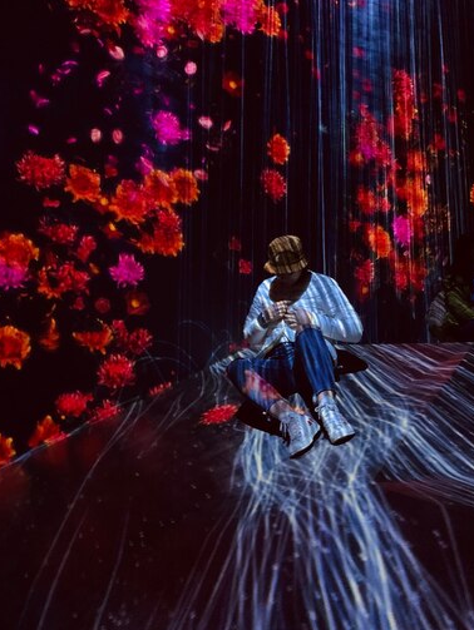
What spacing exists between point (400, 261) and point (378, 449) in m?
2.85

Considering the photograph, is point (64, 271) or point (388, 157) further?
point (388, 157)

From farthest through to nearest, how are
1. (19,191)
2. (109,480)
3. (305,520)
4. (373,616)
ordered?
(19,191)
(109,480)
(305,520)
(373,616)

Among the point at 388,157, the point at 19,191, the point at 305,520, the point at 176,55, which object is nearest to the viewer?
the point at 305,520

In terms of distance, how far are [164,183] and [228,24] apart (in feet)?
3.91

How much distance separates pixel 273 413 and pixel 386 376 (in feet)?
2.56

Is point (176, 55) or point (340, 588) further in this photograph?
point (176, 55)

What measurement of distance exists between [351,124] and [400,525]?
353 centimetres

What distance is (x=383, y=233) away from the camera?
4.49m

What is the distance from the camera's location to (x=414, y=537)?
1.41 m

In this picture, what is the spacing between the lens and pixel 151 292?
3.28 m

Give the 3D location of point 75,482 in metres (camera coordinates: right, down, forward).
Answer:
(-0.60, 0.62, 2.22)

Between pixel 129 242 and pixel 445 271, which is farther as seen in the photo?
pixel 445 271

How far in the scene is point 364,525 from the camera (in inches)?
59.2

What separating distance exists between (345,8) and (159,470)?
3.81 meters

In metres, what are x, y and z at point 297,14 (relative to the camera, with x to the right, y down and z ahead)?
(0.42, -2.07, 4.11)

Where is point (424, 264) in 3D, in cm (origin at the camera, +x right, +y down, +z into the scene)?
(148, -40, 477)

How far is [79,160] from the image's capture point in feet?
10.1

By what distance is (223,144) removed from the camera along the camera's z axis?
143 inches

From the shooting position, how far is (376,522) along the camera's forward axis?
1491 millimetres

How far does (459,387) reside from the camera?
2.45 meters

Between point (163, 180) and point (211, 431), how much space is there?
160cm

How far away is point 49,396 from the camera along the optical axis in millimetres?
2920
